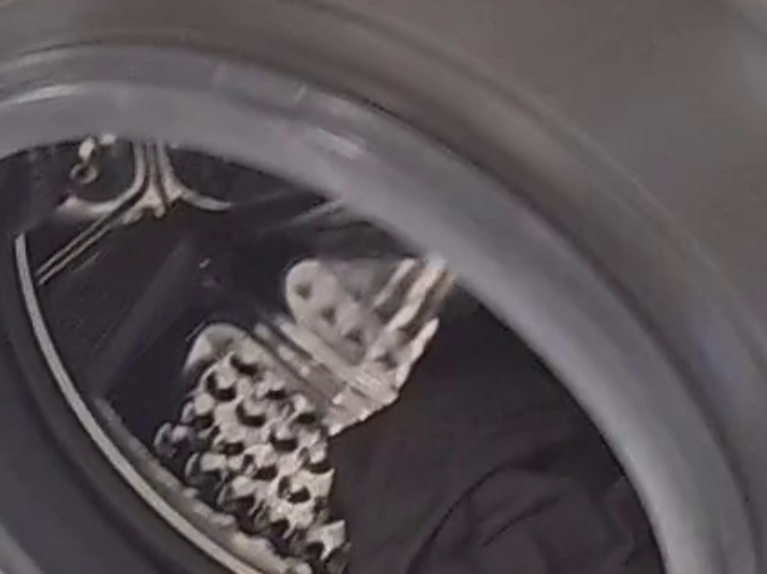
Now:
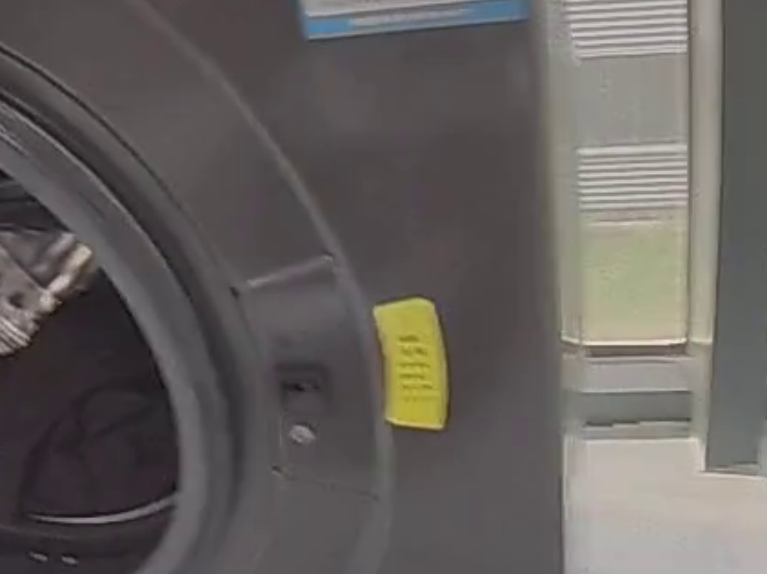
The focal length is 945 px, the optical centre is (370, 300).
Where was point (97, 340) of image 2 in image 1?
[484, 406]
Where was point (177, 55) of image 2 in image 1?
out of view
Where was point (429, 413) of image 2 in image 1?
out of view
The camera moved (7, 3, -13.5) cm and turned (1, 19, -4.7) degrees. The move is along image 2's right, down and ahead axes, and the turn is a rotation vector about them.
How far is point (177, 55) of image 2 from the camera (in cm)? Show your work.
Same point in image 1: out of view, so can't triangulate
Estimated depth: about 29.4 cm
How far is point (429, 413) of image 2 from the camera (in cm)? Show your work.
Same point in image 1: out of view, so can't triangulate
Estimated depth: about 34.3 cm
